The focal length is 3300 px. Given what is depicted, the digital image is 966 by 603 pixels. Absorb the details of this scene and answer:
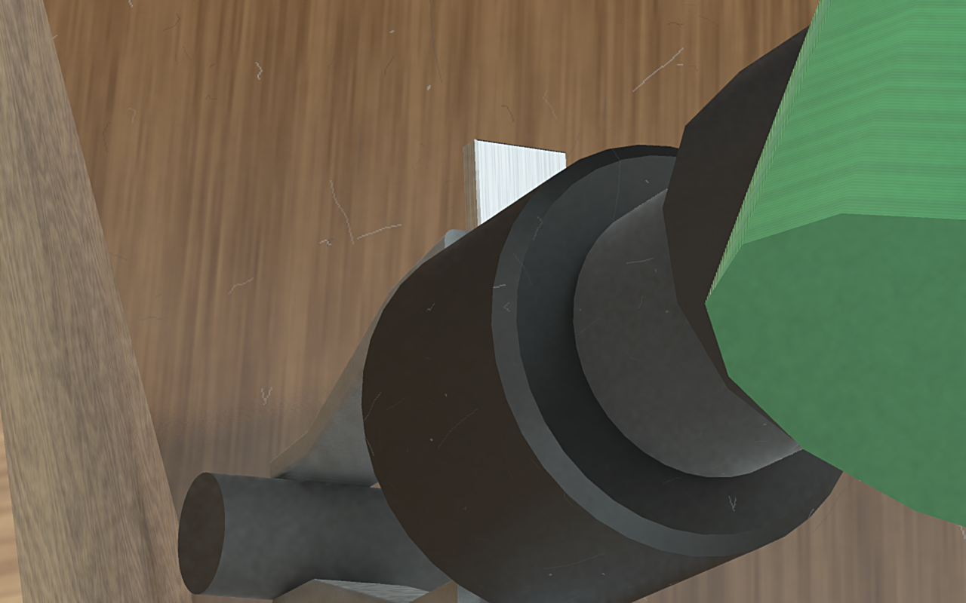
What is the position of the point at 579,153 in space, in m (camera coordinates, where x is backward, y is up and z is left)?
(-0.953, 0.043, -0.028)

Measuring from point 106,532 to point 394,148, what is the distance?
1.245ft

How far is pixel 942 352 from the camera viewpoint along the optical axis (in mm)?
462

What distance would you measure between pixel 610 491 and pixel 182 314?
376 mm

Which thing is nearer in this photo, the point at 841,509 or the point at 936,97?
the point at 936,97

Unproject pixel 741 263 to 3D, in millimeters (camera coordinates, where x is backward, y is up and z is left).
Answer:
(-460, 5, -36)

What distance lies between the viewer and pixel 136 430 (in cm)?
75.1

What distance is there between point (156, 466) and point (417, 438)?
0.226 m

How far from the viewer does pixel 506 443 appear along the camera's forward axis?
57.6cm

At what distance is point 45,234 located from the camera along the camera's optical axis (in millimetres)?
560

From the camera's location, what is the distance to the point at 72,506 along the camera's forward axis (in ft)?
1.706

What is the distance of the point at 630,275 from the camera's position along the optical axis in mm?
559

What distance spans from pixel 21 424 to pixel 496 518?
15.7 cm

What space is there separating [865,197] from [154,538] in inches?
13.43

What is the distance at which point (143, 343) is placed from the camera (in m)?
0.927

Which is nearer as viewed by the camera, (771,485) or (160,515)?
(771,485)

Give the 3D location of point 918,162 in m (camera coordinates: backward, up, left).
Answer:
(-0.438, 0.018, -0.058)

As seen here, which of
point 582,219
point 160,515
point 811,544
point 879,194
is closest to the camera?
point 879,194

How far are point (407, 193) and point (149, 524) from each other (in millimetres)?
233

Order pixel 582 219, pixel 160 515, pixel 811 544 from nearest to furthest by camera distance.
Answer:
pixel 582 219 → pixel 160 515 → pixel 811 544

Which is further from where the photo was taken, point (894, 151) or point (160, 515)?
point (160, 515)

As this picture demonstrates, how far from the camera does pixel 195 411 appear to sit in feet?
3.007

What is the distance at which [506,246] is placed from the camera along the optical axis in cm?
58.1
